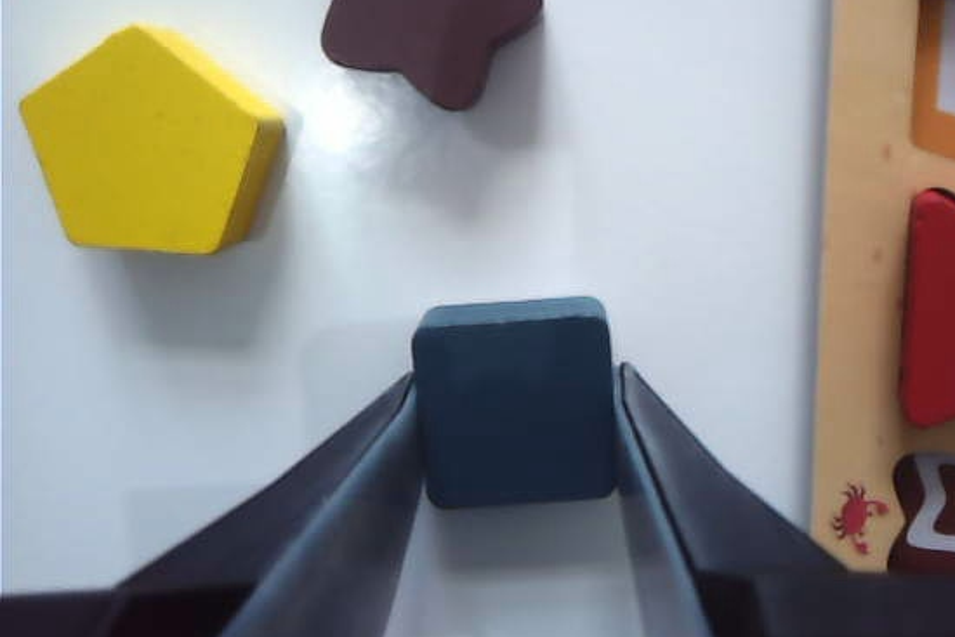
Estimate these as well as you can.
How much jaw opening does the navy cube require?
1.1 inches
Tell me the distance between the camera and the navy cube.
4.6 inches
